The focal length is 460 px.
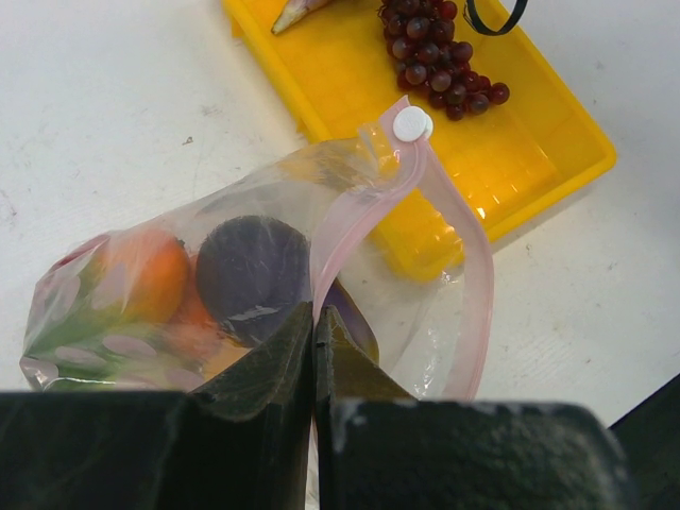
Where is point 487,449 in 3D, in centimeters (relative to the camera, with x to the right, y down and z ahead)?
(1.0, 1.3, 3.0)

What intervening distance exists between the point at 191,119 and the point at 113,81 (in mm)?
85

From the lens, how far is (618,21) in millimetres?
573

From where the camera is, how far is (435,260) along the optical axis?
1.353ft

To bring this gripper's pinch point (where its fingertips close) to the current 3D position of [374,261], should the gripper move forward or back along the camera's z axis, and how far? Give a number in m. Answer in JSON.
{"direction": "forward", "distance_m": 0.277}

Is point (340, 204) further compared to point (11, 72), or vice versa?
point (11, 72)

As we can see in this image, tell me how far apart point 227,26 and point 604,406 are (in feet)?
1.72

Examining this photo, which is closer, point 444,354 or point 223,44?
point 444,354

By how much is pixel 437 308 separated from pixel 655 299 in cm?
23.3

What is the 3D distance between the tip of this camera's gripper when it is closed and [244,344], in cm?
4.9

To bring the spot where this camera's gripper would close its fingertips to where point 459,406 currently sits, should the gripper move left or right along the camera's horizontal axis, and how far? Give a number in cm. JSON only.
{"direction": "right", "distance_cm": 1.6}

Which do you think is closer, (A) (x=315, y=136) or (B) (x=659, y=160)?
(A) (x=315, y=136)

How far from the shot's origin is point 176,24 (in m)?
0.47

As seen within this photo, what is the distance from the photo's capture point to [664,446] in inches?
16.32

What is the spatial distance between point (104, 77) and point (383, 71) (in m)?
0.28

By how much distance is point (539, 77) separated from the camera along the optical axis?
45.4cm

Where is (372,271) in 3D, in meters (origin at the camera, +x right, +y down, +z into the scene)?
(0.030, 0.015, 0.423)

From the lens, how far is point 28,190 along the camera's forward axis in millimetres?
393

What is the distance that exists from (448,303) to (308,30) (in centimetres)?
32.0

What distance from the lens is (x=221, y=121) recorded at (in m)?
0.44

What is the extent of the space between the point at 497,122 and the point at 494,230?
5.75 inches

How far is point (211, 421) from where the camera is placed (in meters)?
0.04

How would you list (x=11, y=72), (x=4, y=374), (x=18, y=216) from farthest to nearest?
(x=11, y=72) > (x=18, y=216) > (x=4, y=374)

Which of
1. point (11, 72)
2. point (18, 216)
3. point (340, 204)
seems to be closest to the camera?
point (340, 204)

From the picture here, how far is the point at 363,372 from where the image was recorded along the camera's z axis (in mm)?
88

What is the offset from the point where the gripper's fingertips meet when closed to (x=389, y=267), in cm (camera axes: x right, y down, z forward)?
(5.2, -0.8, 27.2)

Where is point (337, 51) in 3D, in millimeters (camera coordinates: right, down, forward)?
(-3, -215, 487)
